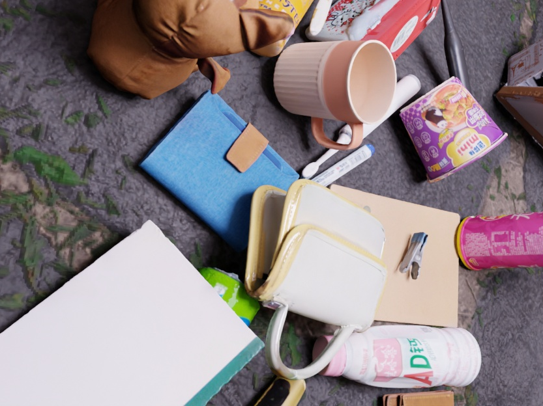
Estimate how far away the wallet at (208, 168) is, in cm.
59.1
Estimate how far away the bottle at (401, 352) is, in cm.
65.8
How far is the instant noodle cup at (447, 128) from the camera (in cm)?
74.0
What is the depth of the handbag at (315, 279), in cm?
57.0
